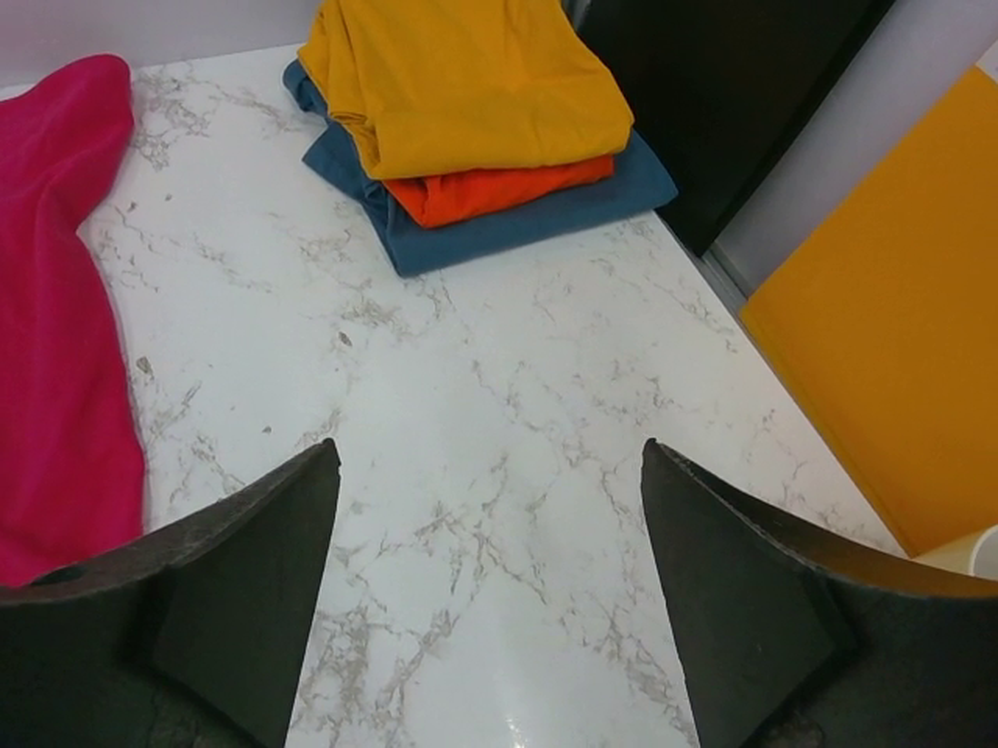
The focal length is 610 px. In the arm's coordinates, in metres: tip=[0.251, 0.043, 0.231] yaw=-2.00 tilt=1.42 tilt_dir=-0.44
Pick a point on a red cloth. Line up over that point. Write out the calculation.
Red cloth: pixel (70, 452)
Where the gripper would land: (467, 620)
Error right in the image ≈ -0.227 m
Error up in the image ≈ 0.082 m
Image right, in the arm's axes = (cos(yaw), sin(yaw)) = (cos(-2.00), sin(-2.00)) = (-0.416, -0.909)
Image up, in the arm's axes = (-sin(yaw), cos(yaw)) = (0.909, -0.416)
Move = error right × image right + error up × image up = -0.227 × (-0.416, -0.909) + 0.082 × (0.909, -0.416) = (0.169, 0.172) m
Goal = tip + move = (0.251, 0.043) + (0.169, 0.172) = (0.420, 0.215) m
Length of the move = √(0.169² + 0.172²) = 0.241 m
Already lined up (within 0.02 m)? 0.241 ≥ 0.02, so no
